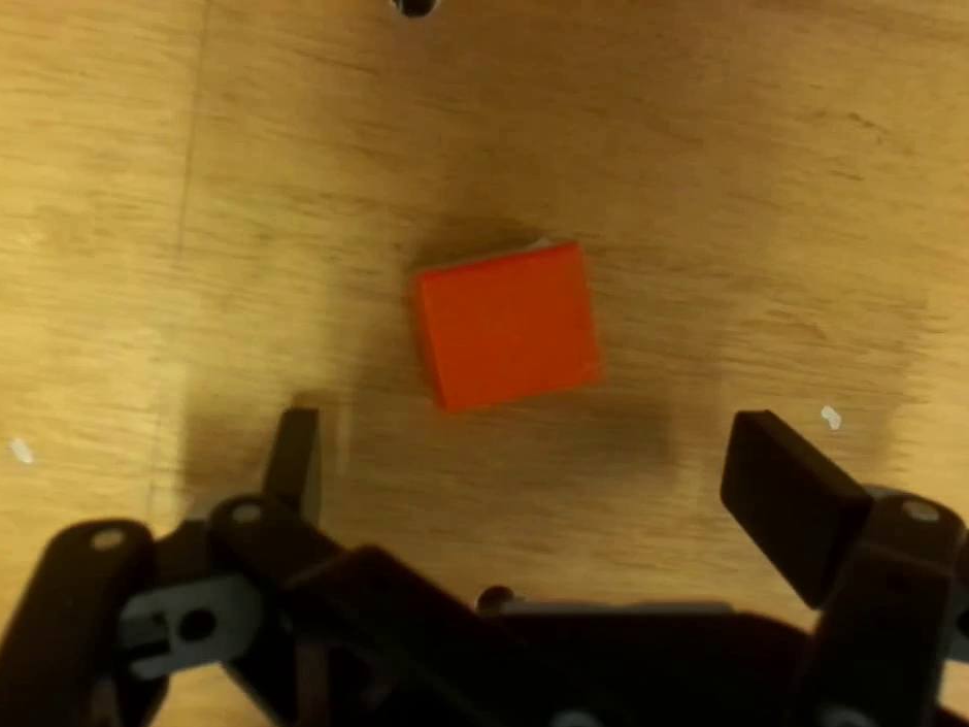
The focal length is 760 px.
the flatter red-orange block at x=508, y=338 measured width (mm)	33
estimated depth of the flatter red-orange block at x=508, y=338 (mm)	145
